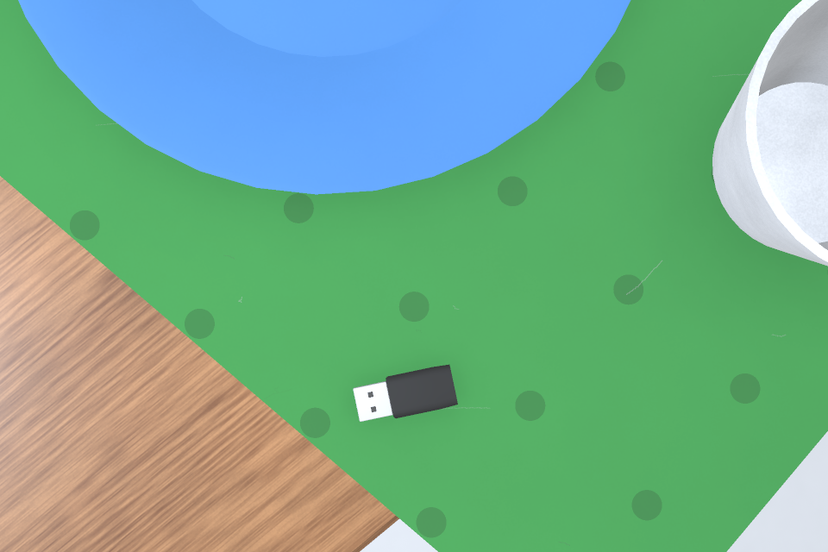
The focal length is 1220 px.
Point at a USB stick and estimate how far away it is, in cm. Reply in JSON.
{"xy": [407, 394], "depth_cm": 42.7}
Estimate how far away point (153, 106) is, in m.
0.424
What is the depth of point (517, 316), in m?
0.435
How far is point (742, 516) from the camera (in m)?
0.433
